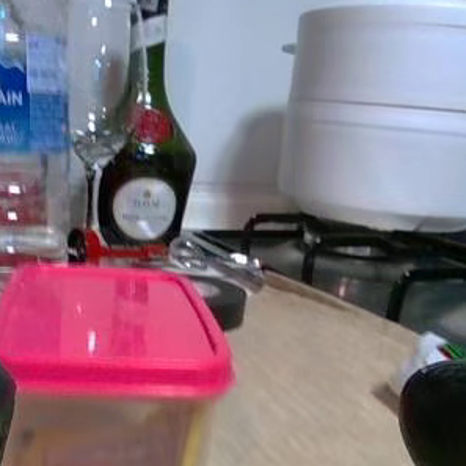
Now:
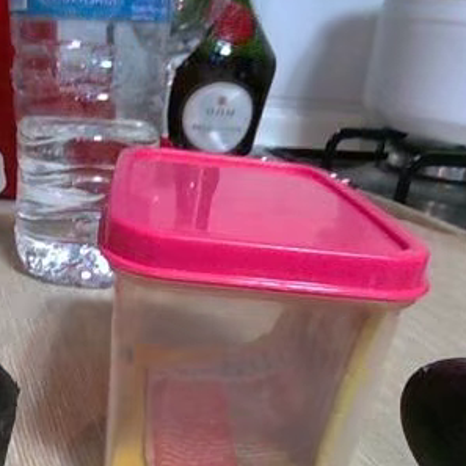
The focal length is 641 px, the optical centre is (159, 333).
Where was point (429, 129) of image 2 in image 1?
[333, 212]
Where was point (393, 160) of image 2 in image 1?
[307, 240]
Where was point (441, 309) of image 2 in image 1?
[324, 382]
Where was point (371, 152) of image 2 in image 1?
[292, 231]
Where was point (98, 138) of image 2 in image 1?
[9, 249]
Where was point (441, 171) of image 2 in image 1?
[349, 249]
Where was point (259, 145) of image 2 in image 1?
[187, 228]
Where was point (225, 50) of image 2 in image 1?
[148, 150]
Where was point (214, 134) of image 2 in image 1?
[142, 222]
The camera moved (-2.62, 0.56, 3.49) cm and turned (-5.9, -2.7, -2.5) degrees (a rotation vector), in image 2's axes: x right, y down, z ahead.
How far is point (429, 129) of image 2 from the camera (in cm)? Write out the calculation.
Match in image 1: (333, 212)
Lens distortion: small
With the camera's turn undone = (333, 212) rotated by (5.9, 2.7, 2.5) degrees = (378, 149)
Disparity in x = 378 - 429 = -51 px
Pixels from centre = 378 - 159 = 219 px
Depth = (focal length * move right - pixels from centre * move ahead) / disparity = (641 * (-2.62) - 219 * 3.49) / (-51) = (-1679.42 - 764.31) / (-51) = -2443.73 / (-51) = 47.9 cm
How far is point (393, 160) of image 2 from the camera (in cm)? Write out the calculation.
Match in image 1: (307, 240)
Lens distortion: small
With the camera's turn undone = (307, 240) rotated by (5.9, 2.7, 2.5) degrees = (348, 177)
Disparity in x = 348 - 393 = -45 px
Pixels from centre = 348 - 159 = 189 px
Depth = (focal length * move right - pixels from centre * move ahead) / disparity = (641 * (-2.62) - 189 * 3.49) / (-45) = (-1679.42 - 659.61) / (-45) = -2339.03 / (-45) = 52.0 cm
